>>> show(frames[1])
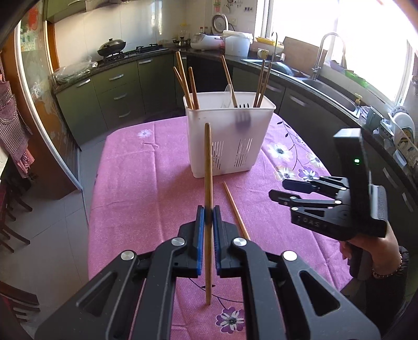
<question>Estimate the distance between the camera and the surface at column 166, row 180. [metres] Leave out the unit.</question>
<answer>0.326</answer>
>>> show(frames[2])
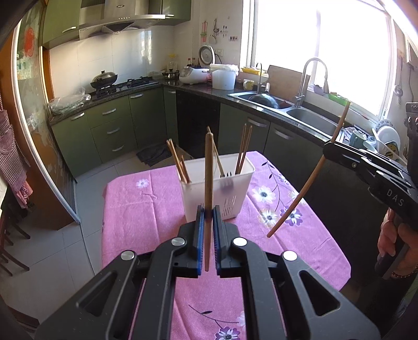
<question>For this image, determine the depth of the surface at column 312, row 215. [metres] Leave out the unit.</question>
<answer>0.399</answer>
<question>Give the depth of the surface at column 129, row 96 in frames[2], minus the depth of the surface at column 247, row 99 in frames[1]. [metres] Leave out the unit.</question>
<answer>1.104</answer>
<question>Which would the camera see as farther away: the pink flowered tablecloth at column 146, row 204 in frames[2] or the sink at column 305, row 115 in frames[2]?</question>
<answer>sink</answer>
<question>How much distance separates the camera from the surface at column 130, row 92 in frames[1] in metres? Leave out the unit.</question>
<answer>1.394</answer>
